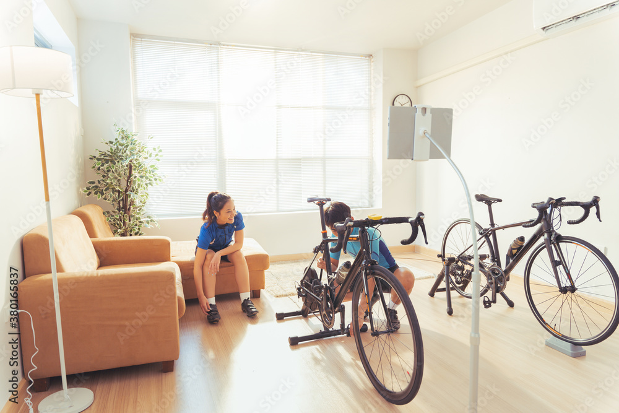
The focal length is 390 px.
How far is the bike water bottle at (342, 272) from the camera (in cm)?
229.5
